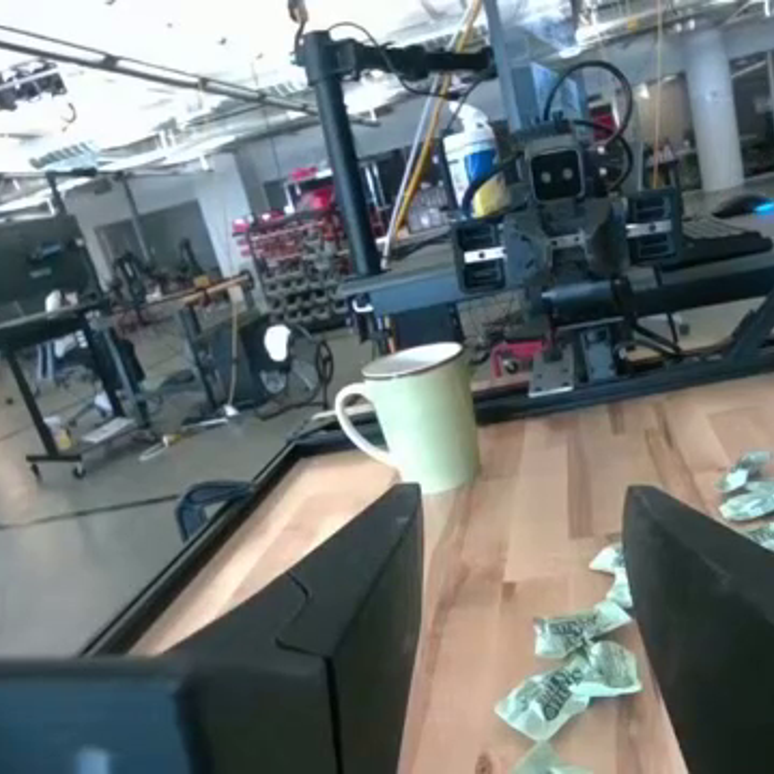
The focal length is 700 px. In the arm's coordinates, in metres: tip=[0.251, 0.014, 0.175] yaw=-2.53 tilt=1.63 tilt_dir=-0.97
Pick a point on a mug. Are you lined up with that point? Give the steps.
Mug: at (424, 416)
Spot straight below the gripper: below the image
Gap right in the image ≈ -0.061 m
Gap up in the image ≈ 0.360 m
Image right, in the arm's axes = (cos(yaw), sin(yaw)) = (cos(-2.53), sin(-2.53)) = (-0.819, -0.574)
Image up, in the arm's axes = (-sin(yaw), cos(yaw)) = (0.574, -0.819)
Move = gap right × image right + gap up × image up = -0.061 × (-0.819, -0.574) + 0.360 × (0.574, -0.819) = (0.257, -0.260) m
Goal = tip + move = (0.251, 0.014) + (0.257, -0.260) = (0.508, -0.246) m
Length of the move = √(0.257² + (-0.260)²) = 0.366 m
Lined up (within 0.02 m)? 0.366 ≥ 0.02, so no
